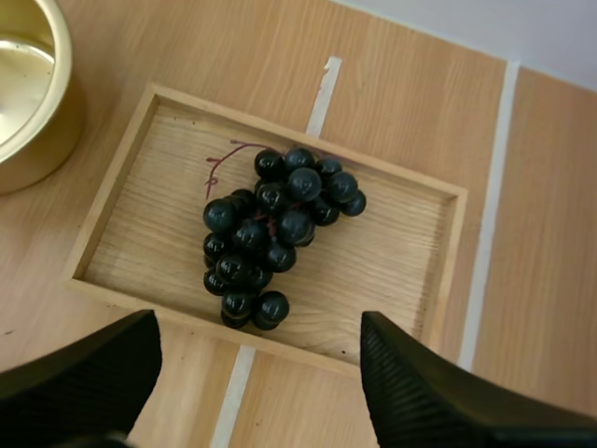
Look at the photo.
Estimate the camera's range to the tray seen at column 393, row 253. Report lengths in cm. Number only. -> 28.4
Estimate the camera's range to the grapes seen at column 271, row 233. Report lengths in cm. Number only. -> 23.0
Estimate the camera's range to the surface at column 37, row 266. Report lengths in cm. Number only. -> 26.0
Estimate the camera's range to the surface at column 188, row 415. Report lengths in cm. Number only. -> 24.9
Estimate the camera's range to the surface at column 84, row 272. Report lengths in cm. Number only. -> 25.1
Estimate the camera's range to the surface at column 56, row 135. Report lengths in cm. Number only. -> 24.2
